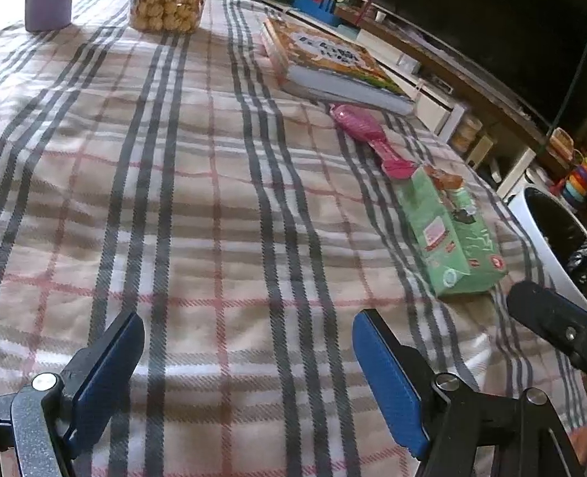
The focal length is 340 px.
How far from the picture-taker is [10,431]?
4.9 centimetres

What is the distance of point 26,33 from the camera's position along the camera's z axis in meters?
0.247

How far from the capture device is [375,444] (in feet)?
0.419

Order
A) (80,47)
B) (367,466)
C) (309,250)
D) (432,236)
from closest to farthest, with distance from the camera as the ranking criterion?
(367,466), (309,250), (432,236), (80,47)

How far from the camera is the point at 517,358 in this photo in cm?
18.4

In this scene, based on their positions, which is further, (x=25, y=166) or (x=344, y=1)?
(x=344, y=1)

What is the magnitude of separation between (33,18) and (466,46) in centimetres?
159.5

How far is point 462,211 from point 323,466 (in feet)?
0.584

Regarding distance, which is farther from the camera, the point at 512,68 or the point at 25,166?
the point at 512,68

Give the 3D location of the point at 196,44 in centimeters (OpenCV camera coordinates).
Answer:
(-10.2, -21.6, 32.4)

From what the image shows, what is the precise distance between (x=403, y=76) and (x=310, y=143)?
132.3cm

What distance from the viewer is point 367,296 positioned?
17.7cm

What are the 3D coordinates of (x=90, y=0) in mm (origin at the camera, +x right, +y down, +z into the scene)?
(-300, -372, 362)

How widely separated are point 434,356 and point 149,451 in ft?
0.478

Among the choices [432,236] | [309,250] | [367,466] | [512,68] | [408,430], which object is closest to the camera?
[408,430]

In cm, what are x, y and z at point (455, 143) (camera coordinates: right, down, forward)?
(72.6, -40.1, 134.3)

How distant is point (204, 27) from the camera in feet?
1.227

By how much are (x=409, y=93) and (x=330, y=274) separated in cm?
140.2

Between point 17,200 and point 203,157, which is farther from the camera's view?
point 203,157

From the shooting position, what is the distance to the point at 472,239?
0.197 m

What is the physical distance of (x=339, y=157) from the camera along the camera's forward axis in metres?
0.255

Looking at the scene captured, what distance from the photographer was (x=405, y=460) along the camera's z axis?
4.97 inches

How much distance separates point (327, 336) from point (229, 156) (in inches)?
4.90
